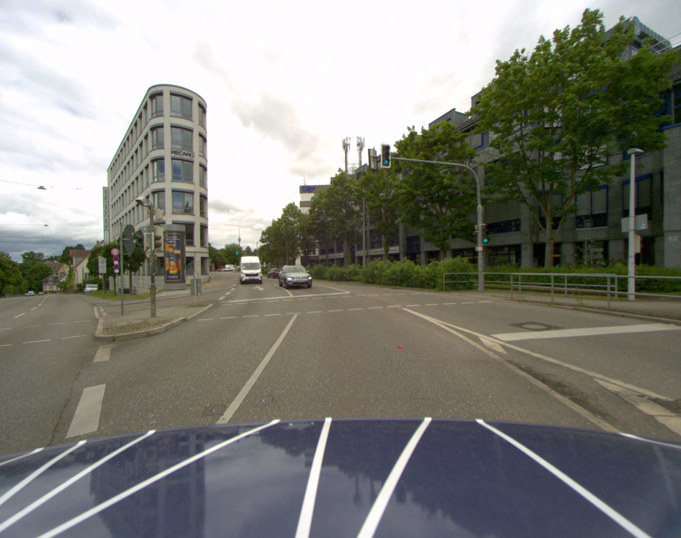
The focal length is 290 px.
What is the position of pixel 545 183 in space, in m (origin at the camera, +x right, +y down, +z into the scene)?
(12.54, -5.21, 18.62)

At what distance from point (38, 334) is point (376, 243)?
1429 inches

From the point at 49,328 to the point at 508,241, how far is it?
28.0m

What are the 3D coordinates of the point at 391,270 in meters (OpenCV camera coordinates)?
(3.43, 0.10, 20.27)

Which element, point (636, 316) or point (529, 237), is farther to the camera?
point (529, 237)

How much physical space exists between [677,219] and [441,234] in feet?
41.5

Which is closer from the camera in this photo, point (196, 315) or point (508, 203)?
point (196, 315)

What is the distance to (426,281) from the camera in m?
16.8

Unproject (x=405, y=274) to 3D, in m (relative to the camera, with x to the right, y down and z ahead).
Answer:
(4.06, 0.32, 18.74)

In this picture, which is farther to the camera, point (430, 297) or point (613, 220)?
point (613, 220)

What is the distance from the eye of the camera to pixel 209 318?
10111mm

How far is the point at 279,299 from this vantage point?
589 inches

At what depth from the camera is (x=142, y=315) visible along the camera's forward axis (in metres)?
12.0

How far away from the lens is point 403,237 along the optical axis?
36063 mm

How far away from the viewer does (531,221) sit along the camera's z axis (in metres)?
22.6

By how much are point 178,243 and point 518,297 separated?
2128 cm

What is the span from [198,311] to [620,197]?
27.4 meters

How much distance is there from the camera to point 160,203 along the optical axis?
32.1 meters

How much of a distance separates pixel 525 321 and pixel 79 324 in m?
15.0

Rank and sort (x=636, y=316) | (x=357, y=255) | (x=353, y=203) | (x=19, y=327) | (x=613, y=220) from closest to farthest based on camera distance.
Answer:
(x=636, y=316) → (x=19, y=327) → (x=613, y=220) → (x=353, y=203) → (x=357, y=255)

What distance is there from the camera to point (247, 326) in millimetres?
8537

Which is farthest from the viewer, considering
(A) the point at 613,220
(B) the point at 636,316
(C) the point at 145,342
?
(A) the point at 613,220

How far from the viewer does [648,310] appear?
8.99 metres
